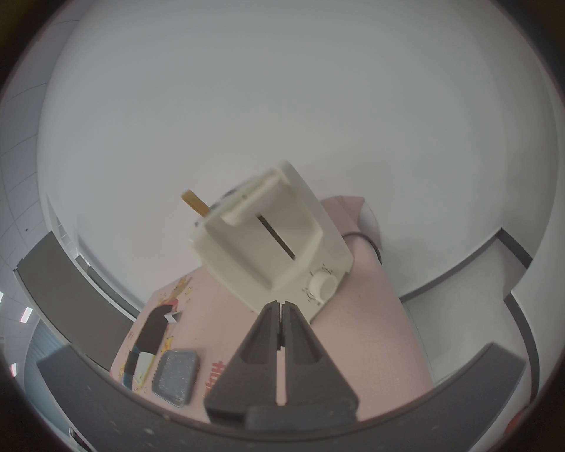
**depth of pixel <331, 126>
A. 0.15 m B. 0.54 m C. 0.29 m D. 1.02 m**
C

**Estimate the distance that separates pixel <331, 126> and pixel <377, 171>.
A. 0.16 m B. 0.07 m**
A

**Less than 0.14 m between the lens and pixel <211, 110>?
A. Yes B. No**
B

